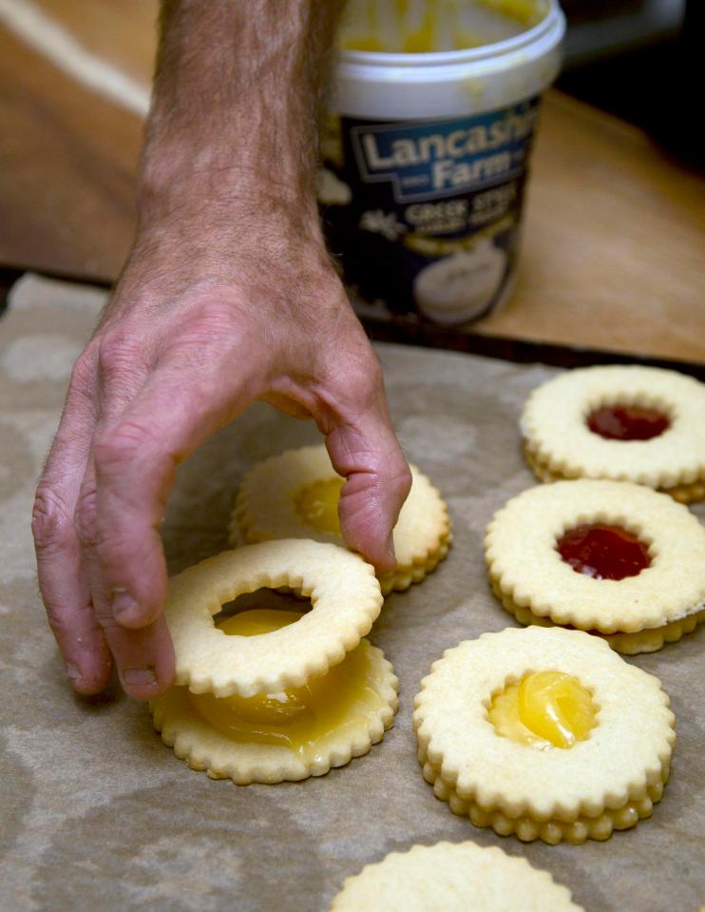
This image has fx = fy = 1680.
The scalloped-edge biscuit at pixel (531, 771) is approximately 7.0 cm in width.
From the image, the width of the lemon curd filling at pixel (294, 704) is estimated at 5.5 cm.
